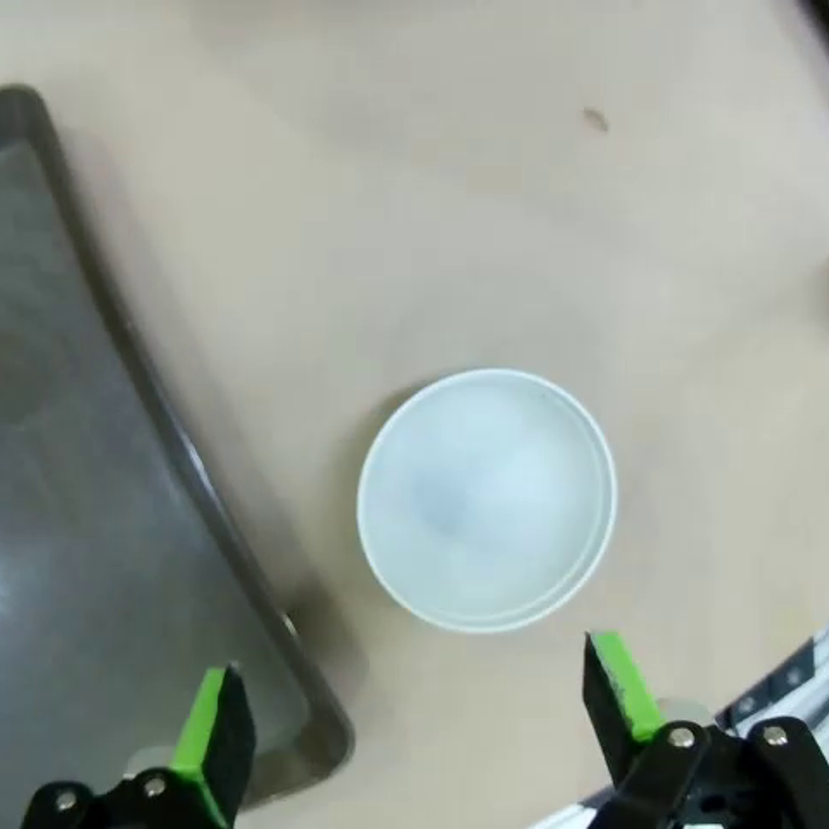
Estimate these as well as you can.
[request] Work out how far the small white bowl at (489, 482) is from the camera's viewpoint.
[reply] 28.6 centimeters
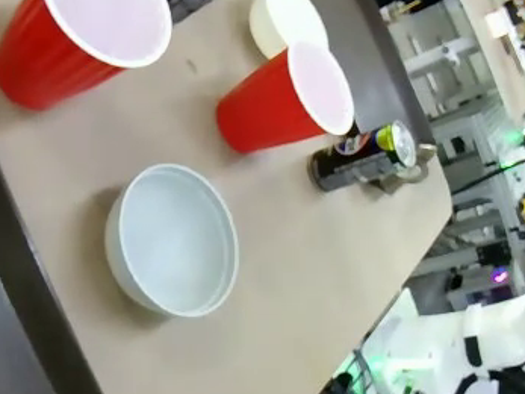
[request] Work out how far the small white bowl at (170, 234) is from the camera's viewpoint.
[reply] 44.0 centimeters
